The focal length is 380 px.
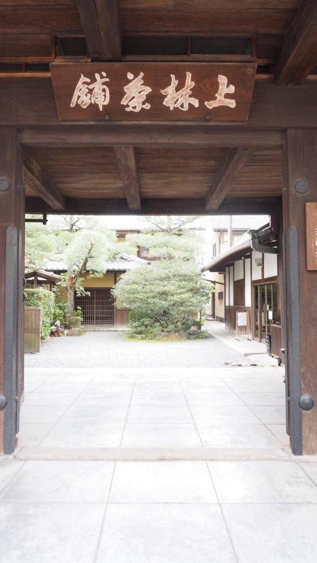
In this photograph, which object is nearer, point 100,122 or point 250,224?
point 100,122

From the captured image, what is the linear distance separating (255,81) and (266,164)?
1557 millimetres

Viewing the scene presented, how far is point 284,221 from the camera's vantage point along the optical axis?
3283 mm

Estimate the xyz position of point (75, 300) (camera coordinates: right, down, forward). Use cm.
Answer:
(-409, 91, 1884)

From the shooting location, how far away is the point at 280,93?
3.18 meters

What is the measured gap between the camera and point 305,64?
2.90 m

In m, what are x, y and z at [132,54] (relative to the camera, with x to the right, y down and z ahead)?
(-0.20, -1.77, 2.97)

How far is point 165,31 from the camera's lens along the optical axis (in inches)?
112

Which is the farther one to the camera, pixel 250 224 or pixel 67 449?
pixel 250 224

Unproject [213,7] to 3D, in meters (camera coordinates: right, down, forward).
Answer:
(0.38, -1.87, 2.60)

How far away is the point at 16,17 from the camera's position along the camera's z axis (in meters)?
2.67

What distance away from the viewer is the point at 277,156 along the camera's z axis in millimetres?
4422

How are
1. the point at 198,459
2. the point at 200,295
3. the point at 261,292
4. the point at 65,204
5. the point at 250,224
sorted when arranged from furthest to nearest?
the point at 250,224
the point at 200,295
the point at 261,292
the point at 65,204
the point at 198,459

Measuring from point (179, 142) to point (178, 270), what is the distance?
10.8 metres

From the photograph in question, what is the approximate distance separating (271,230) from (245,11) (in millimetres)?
4315

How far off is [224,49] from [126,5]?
0.86 metres

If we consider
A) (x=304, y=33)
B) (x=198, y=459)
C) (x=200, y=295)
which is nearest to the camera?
(x=304, y=33)

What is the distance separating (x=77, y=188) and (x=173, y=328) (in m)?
9.26

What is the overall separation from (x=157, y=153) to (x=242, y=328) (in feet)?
35.0

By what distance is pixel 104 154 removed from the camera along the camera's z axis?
4328mm

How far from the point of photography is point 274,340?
28.1ft

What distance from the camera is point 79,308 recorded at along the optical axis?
57.9 ft

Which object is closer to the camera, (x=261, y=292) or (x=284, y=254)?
(x=284, y=254)
